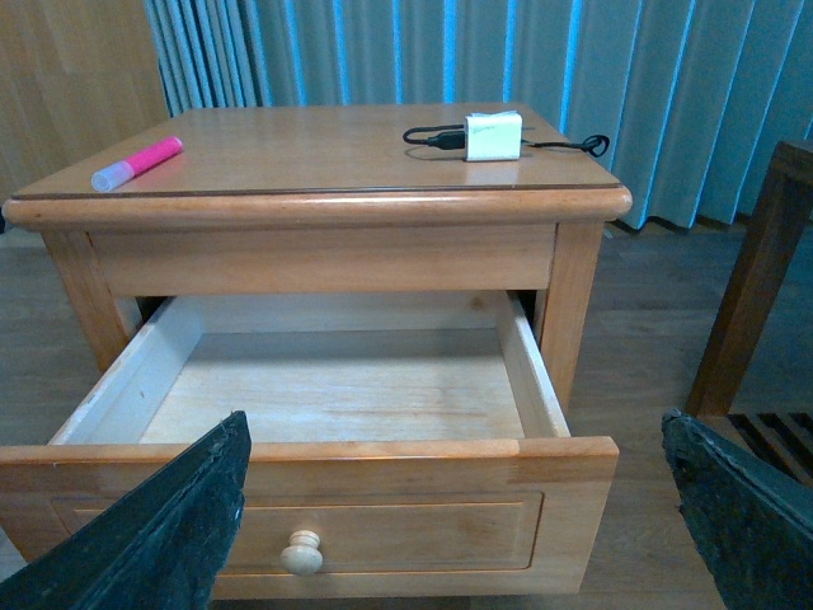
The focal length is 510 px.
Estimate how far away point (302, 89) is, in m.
1.345
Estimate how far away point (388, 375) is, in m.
0.499
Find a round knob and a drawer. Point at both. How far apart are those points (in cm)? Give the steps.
Round knob: at (300, 558), depth ≈ 29.6 cm
Drawer: at (416, 445), depth ≈ 28.6 cm
Gap across the image ≈ 9.7 cm
Depth gap = 29.6 - 28.6 = 1.0 cm
Straight-line distance = √(gap across the image² + depth gap²) = √(9.7² + 1.0²) = 9.8 cm
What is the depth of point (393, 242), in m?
0.403
